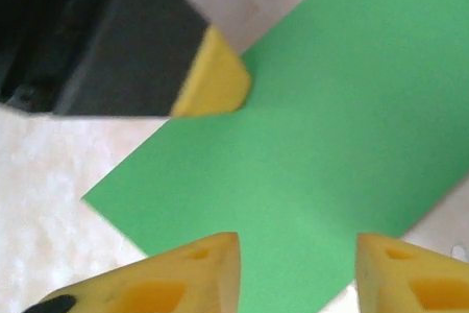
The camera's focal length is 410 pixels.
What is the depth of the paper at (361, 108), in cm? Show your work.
Real span ≈ 10.5 cm
Edge pixels: (281, 20), (442, 196)
Span in pixels = √((442 − 281)² + (196 − 20)²) = 239 px
Depth = focal length × real span ÷ span in pixels = 410 × 10.5 ÷ 239 = 18.0 cm
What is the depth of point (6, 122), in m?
0.266
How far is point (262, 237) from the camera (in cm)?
17.3
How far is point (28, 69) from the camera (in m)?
0.128
